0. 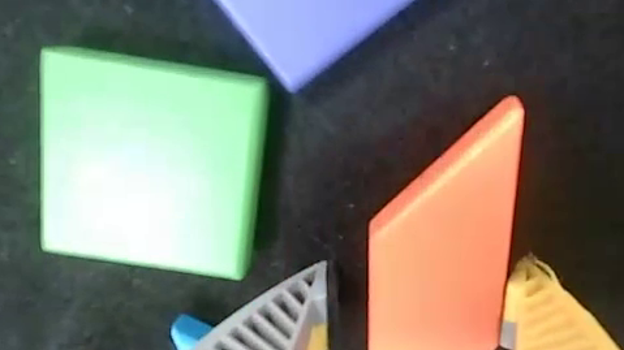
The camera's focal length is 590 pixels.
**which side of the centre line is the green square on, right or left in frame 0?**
left

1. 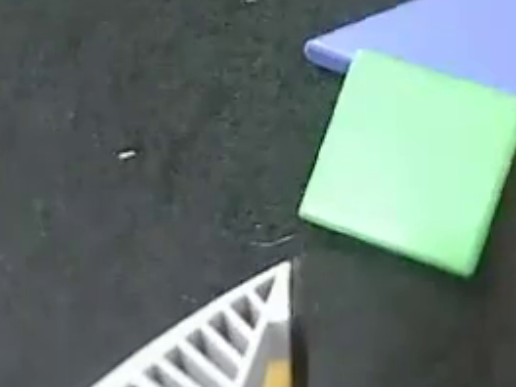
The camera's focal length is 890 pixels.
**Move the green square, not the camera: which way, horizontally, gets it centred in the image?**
left

